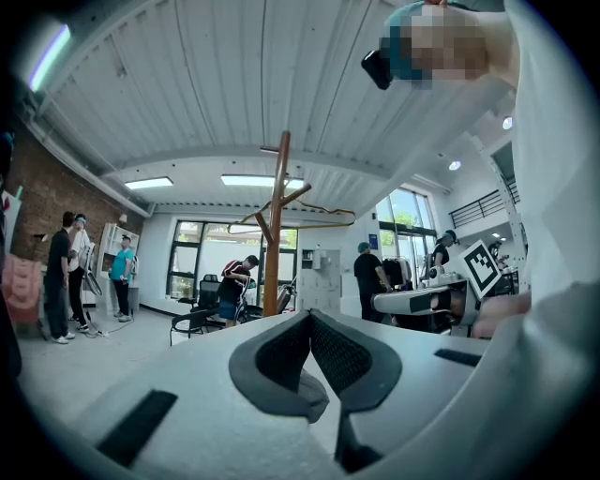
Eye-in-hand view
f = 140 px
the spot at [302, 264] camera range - 117.2 inches
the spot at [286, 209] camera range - 139.3 inches
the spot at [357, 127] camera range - 54.1 inches
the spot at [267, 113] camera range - 48.7 inches
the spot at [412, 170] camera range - 61.7 inches
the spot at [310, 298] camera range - 111.4 inches
